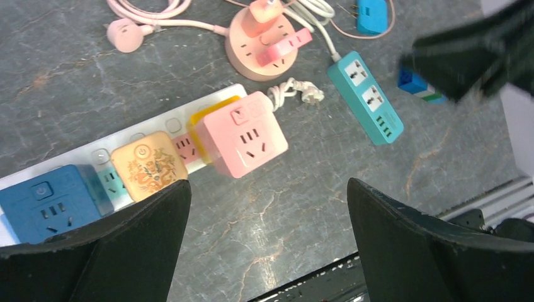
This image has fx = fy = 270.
[request] Which way could the pink plug seen at (242, 141) slide in the image and risk hitting the blue plug seen at (47, 201), left or right?
[reply] left
[request] Is it true that the blue plug seen at (47, 201) is closer to the camera than the round pink socket?
[reply] yes
[request] If the round pink socket tows the tan plug seen at (148, 165) behind it, which way is the pair heading in the image, right or left?
[reply] right
[request] Would choosing the pink plug seen at (242, 141) be an error if the request was for whichever of the pink plug seen at (242, 141) and the blue plug seen at (47, 201) is further left in the image?
[reply] yes
[request] If the round pink socket were knocked directly away from the tan plug seen at (148, 165), would it slide toward the left or right edge of the picture?
[reply] right
